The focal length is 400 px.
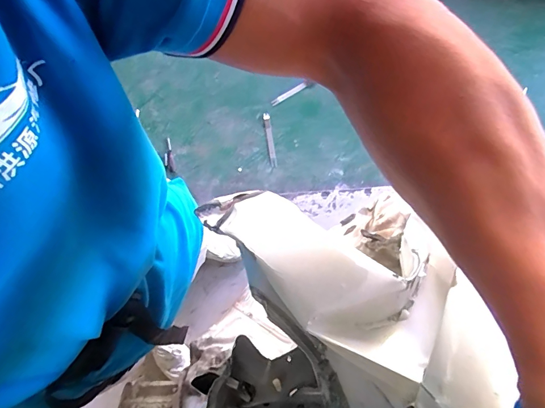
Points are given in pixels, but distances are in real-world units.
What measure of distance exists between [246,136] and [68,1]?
4.846ft

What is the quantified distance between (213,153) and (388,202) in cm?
114.6

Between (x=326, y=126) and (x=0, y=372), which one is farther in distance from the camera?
(x=326, y=126)

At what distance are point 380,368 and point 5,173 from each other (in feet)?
0.91

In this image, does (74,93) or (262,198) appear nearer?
(74,93)

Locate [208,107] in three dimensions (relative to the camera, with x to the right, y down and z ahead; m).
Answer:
(-0.269, -0.405, 1.669)

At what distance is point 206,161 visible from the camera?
1664mm

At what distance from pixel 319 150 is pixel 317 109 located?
185mm

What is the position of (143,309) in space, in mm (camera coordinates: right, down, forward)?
(-143, 117, 443)

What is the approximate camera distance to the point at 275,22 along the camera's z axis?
0.21m

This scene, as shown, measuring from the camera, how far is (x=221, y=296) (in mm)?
1395

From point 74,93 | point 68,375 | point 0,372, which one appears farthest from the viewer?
point 68,375

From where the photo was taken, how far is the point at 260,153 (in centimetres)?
165.5

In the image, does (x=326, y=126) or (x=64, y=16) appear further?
(x=326, y=126)

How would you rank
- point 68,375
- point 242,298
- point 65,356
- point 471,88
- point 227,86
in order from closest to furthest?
point 471,88, point 65,356, point 68,375, point 242,298, point 227,86

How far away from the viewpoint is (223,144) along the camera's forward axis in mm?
1667

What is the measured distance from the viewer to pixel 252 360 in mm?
464

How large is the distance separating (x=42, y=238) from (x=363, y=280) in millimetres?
226

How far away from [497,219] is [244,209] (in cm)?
22.8

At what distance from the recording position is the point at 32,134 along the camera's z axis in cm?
20.6

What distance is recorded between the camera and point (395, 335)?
32.2 cm

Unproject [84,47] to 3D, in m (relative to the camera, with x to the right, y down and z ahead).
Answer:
(-0.098, -0.082, 0.207)

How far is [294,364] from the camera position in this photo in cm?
46.4
